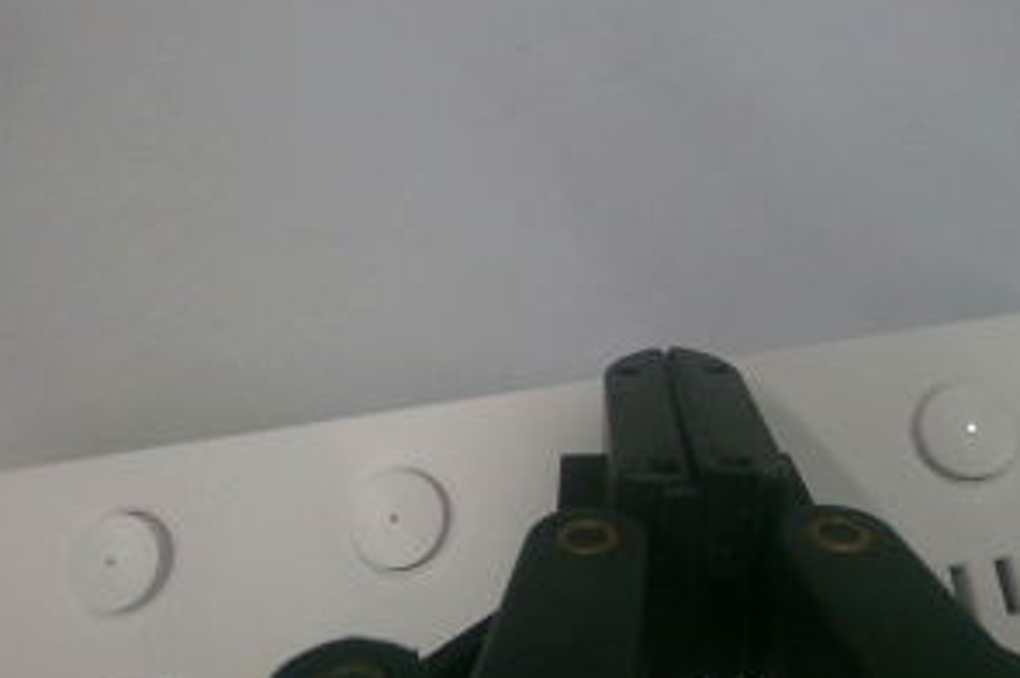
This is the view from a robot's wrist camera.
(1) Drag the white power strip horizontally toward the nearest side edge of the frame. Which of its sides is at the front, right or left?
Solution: left
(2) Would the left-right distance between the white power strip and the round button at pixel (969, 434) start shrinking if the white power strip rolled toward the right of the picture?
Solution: yes
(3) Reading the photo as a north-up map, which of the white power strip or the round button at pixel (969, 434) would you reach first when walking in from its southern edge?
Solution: the white power strip
